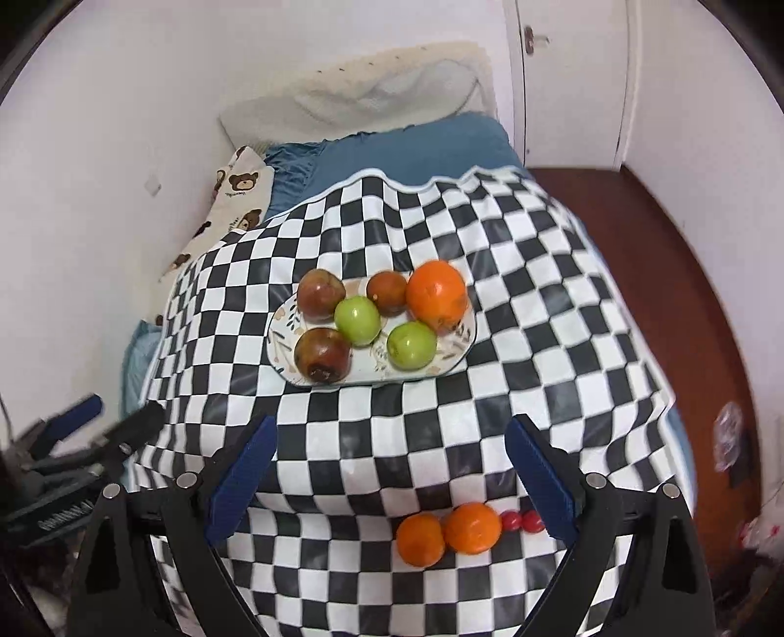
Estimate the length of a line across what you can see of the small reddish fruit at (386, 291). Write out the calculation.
Actual size ≈ 6.3 cm
Edges: (384, 316), (388, 270)
Apparent size = √((388 − 384)² + (316 − 270)²) = 46 px
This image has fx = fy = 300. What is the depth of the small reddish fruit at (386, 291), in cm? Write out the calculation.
Depth = focal length × actual size / apparent size = 300 × 6.3 / 46 = 41.1 cm
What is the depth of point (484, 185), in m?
0.468
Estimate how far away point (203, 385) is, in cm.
38.6
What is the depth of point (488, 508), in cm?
29.3
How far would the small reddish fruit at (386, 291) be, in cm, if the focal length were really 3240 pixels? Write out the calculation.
Depth = focal length × actual size / apparent size = 3240 × 6.3 / 46 = 443.7 cm
